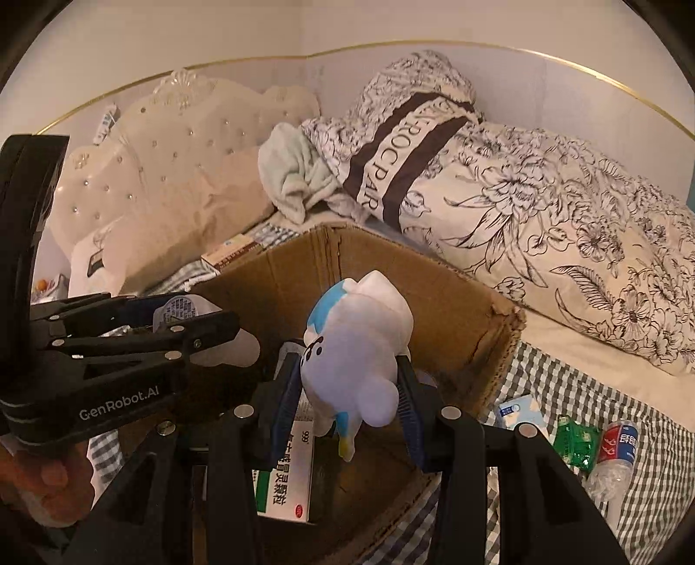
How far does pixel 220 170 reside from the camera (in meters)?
0.603

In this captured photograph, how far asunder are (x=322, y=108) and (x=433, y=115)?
1288 millimetres

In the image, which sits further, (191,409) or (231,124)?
(231,124)

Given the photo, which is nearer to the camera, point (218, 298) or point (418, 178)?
point (218, 298)

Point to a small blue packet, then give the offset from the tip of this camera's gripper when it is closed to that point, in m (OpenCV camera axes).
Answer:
[519, 411], offset (0.189, 0.095, 0.101)

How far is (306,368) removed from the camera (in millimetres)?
102

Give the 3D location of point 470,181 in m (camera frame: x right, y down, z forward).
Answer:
(0.193, -0.174, 0.364)

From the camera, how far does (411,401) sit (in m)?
0.085

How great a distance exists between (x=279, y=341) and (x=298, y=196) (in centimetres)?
40.6

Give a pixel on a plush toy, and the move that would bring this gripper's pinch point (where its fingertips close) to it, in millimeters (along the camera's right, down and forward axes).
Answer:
(360, 347), offset (4, -15, -28)

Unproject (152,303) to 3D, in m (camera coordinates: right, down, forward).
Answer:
(-0.127, 0.007, 0.142)

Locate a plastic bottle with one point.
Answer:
(614, 456)

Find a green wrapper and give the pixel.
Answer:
(575, 439)

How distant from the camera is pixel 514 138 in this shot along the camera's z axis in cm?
47.6

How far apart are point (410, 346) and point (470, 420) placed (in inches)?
8.94

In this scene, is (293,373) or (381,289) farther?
(381,289)

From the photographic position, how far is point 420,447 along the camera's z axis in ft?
0.223

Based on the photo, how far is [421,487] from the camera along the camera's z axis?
9.6cm

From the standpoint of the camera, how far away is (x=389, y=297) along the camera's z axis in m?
0.122

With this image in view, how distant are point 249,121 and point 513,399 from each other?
147.1 centimetres

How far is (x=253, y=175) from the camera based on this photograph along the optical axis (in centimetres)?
59.8
